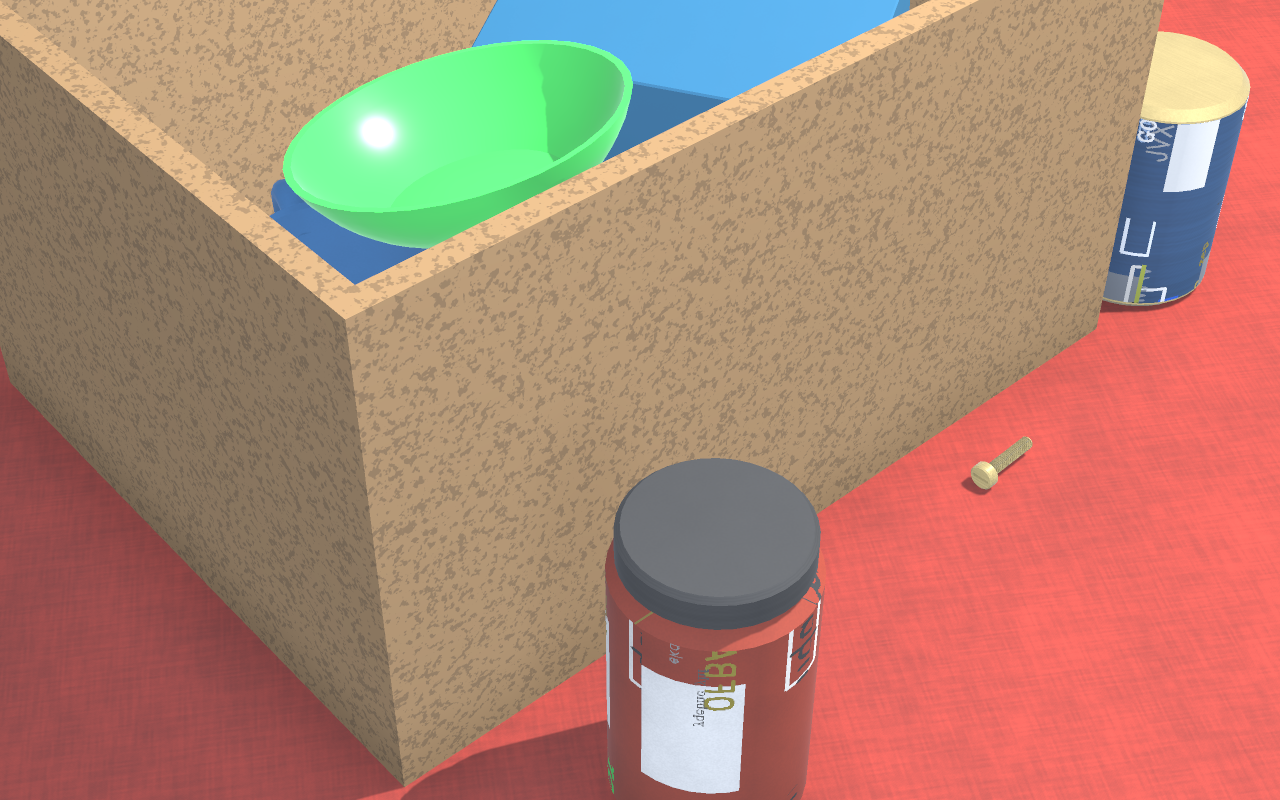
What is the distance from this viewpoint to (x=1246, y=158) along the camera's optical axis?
1010 mm

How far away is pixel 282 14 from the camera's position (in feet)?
2.811

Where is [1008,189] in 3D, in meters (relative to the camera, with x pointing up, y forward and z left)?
(0.085, 0.782, -0.149)

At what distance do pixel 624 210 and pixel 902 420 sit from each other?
242 mm

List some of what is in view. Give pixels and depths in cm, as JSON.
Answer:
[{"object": "bowl", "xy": [459, 138], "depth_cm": 75.4}, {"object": "jar", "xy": [712, 634], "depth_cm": 60.9}]

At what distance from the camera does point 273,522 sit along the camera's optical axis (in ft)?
2.249

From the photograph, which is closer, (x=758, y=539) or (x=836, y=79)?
(x=758, y=539)

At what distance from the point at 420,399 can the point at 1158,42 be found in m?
0.449

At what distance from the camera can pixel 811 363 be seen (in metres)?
0.747

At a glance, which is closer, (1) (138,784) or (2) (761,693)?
(2) (761,693)

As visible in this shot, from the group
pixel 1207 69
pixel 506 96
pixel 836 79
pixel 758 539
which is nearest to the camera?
pixel 758 539

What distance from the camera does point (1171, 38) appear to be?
2.915 ft

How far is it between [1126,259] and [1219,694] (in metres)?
0.237

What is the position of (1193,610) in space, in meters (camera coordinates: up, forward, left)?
(-0.084, 0.772, -0.221)

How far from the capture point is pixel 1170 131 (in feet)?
2.779

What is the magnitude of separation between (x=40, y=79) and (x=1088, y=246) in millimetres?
450

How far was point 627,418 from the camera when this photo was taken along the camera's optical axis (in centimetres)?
68.2

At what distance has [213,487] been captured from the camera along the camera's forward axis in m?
0.719
